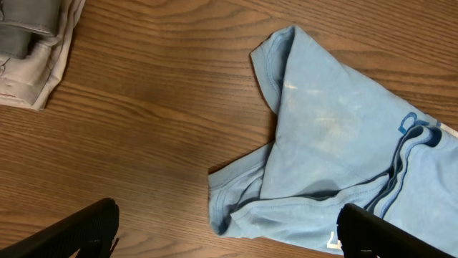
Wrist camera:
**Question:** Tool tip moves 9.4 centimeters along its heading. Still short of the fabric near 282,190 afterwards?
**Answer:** Yes.

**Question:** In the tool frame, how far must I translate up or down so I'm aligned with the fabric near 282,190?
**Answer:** Down 10.5 centimeters.

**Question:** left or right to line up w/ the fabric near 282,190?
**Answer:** Right.

